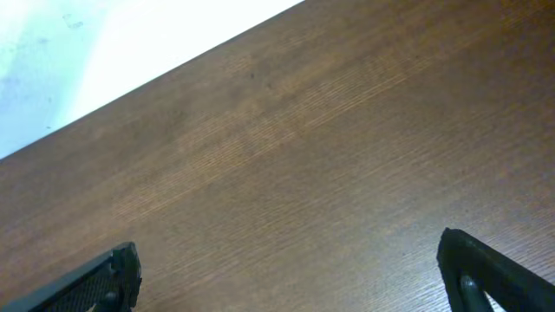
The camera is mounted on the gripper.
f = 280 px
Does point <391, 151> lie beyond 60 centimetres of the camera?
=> No
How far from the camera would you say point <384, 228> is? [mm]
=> Looks like 299 millimetres.
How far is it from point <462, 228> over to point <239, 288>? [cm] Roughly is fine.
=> That's roughly 24 centimetres.
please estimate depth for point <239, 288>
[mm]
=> Roughly 303 millimetres.
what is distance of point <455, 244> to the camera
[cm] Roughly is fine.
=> The depth is 8 centimetres.
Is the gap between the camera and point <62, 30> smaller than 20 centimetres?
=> No
